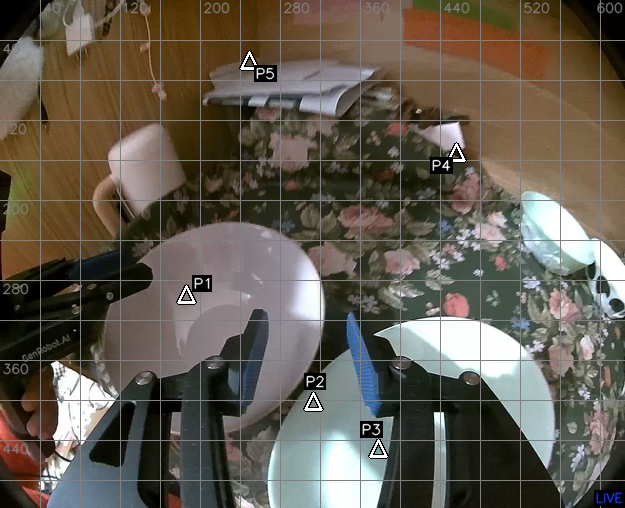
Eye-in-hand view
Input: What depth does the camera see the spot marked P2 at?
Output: Around 11.7 cm.
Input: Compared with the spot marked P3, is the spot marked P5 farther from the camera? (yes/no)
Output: yes
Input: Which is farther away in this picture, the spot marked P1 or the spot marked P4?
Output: Probably the spot marked P4.
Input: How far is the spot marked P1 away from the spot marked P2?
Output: My estimate is 13.6 cm.
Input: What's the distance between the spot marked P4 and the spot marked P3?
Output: Roughly 31.7 cm in a straight line.
